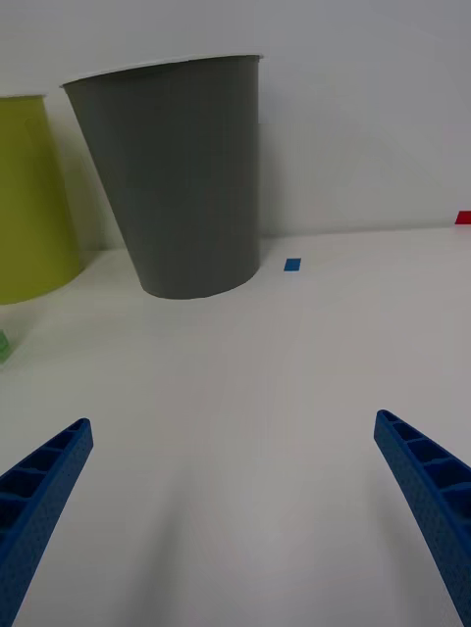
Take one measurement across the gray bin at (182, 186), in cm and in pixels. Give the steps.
Physical span ≈ 22.9 cm
Opposite edges: (160, 64), (190, 299)
Span in pixels = √((190 − 160)² + (299 − 64)²) = 237 px
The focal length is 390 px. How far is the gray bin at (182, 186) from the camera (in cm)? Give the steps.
Distance = focal length × physical span ÷ span in pixels = 390 × 22.9 ÷ 237 = 37.7 cm
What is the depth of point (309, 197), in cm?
54.9
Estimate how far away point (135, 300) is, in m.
0.46
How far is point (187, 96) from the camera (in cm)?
32.8
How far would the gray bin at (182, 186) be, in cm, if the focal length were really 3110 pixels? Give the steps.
Distance = focal length × physical span ÷ span in pixels = 3110 × 22.9 ÷ 237 = 300.5 cm
